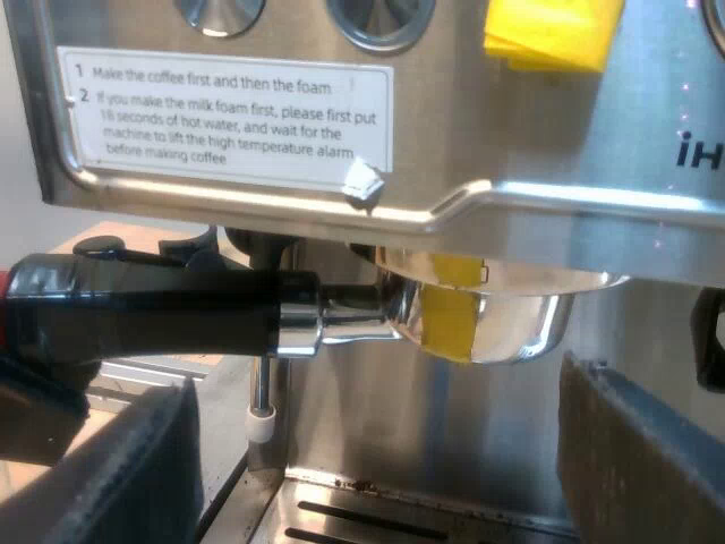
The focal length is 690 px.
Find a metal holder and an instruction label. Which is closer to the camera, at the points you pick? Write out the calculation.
Metal holder: pixel (515, 326), depth ≈ 18.6 cm
Instruction label: pixel (227, 115), depth ≈ 14.5 cm
Compare the depths: 14.5 < 18.6
Closer: instruction label
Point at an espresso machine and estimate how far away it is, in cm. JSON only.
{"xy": [532, 217], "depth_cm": 13.8}
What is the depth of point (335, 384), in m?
0.31
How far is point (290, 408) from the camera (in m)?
0.32
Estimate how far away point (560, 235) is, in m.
0.14
